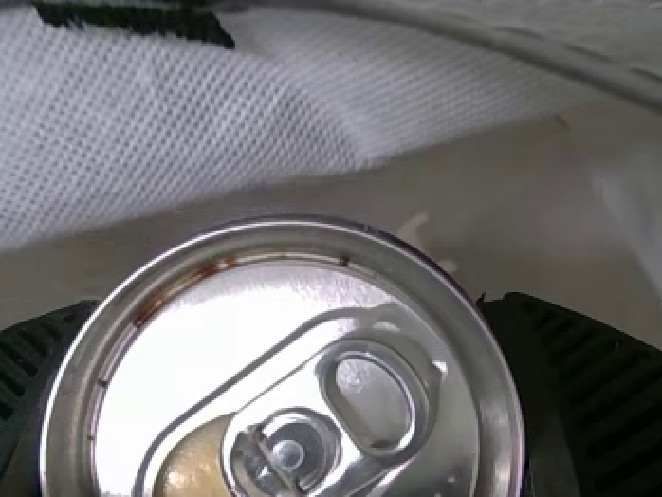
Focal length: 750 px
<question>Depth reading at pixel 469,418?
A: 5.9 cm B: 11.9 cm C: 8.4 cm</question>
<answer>C</answer>
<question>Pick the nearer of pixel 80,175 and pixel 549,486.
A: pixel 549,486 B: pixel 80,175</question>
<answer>A</answer>
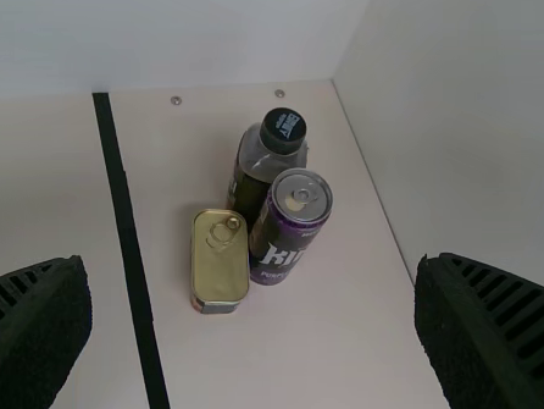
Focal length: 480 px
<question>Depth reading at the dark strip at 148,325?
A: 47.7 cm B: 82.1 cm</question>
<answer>A</answer>
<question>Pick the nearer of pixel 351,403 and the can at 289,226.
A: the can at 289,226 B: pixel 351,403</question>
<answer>A</answer>
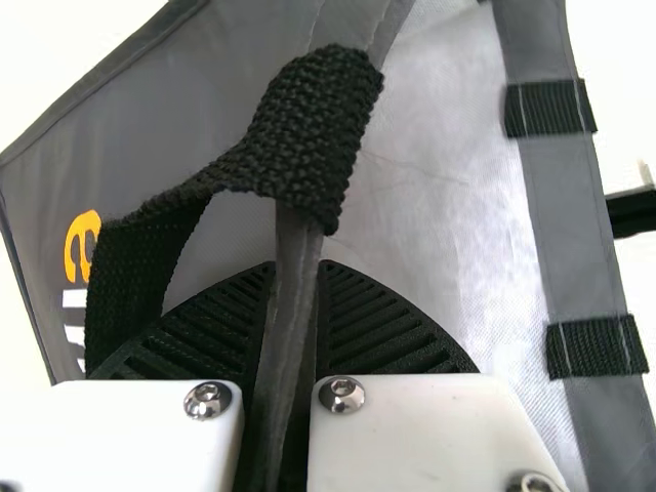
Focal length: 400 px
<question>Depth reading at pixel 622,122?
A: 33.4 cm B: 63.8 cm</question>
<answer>A</answer>
